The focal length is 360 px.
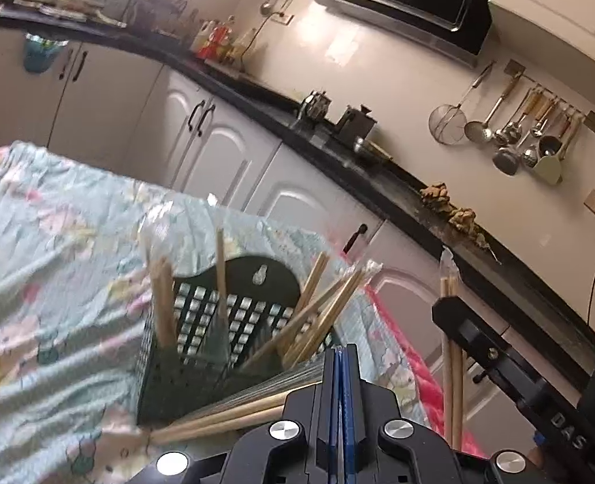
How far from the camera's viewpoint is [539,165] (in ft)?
3.269

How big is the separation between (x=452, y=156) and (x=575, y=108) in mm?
546

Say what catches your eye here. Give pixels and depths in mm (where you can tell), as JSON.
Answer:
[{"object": "cloth", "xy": [18, 285]}, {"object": "holder", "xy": [197, 371], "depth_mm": 250}]

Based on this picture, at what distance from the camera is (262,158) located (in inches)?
41.60

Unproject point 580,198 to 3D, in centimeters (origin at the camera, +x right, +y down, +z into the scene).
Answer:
(99.7, -18.7, 96.7)

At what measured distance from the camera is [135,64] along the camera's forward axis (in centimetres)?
126.2

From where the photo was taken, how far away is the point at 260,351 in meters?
0.296

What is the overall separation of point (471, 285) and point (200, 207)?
0.587 m

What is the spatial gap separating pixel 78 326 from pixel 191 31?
1.967 metres

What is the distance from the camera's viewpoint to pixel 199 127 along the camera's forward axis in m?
1.226

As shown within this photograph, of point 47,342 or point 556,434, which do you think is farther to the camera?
point 47,342

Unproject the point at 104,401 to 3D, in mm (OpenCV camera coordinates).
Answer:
(-180, 138, 265)

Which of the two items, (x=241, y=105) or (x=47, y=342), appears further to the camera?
(x=241, y=105)

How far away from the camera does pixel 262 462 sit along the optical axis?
6.6 cm

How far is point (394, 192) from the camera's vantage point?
0.935m

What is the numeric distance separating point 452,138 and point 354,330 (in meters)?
0.981

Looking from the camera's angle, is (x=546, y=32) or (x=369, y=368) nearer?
(x=369, y=368)

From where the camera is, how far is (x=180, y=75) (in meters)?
1.297
